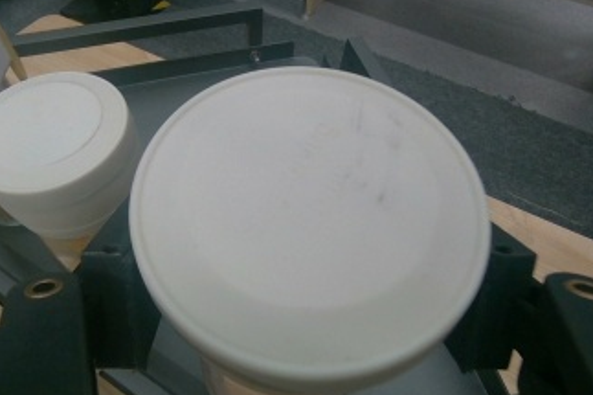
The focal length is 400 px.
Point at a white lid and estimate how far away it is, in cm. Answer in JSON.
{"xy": [311, 228], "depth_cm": 6.5}
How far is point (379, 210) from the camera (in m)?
0.07
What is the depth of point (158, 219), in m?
0.07
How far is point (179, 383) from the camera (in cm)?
20.2
